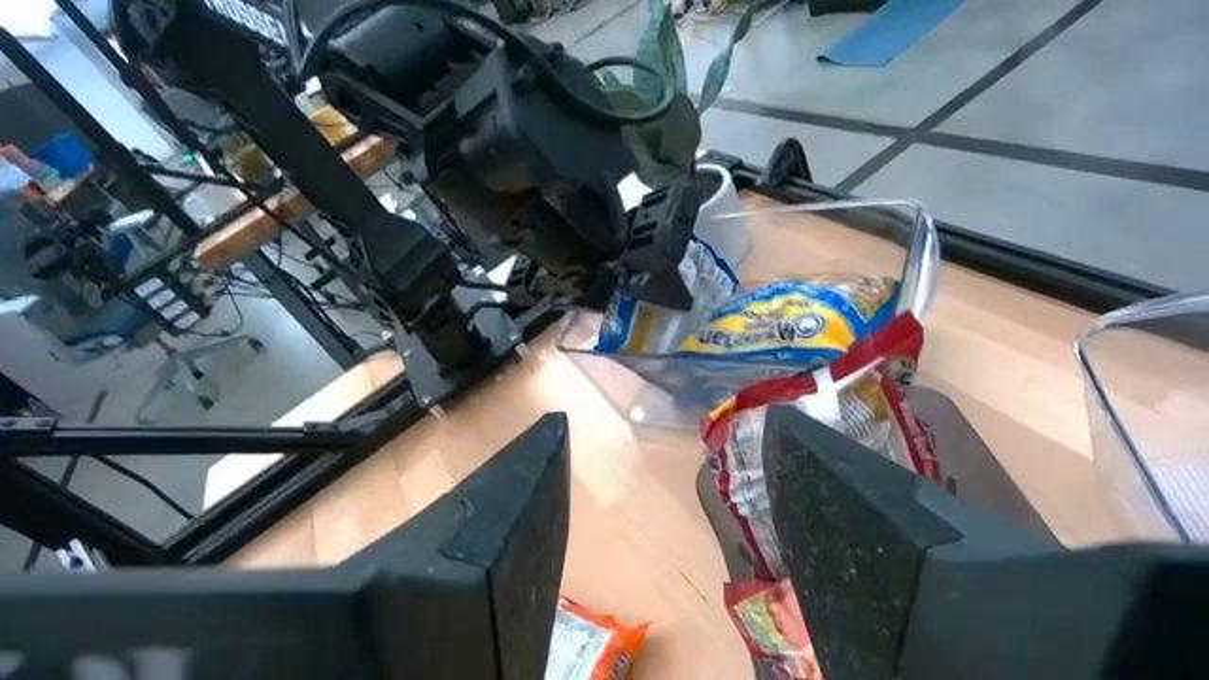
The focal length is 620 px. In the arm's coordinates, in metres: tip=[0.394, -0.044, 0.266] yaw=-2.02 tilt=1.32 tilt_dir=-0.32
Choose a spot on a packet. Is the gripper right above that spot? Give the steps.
Packet: pixel (597, 643)
Where the gripper would land: below the picture
Offset right in the picture ≈ -0.131 m
Offset up in the picture ≈ 0.099 m
Picture right, in the arm's axes = (cos(yaw), sin(yaw)) = (cos(-2.02), sin(-2.02)) = (-0.434, -0.901)
Picture up, in the arm's axes = (-sin(yaw), cos(yaw)) = (0.901, -0.434)
Move = offset right × picture right + offset up × picture up = -0.131 × (-0.434, -0.901) + 0.099 × (0.901, -0.434) = (0.146, 0.075) m
Goal = tip + move = (0.394, -0.044) + (0.146, 0.075) = (0.540, 0.031) m
Length of the move = √(0.146² + 0.075²) = 0.164 m
Lined up (within 0.02 m)? 0.164 ≥ 0.02, so no
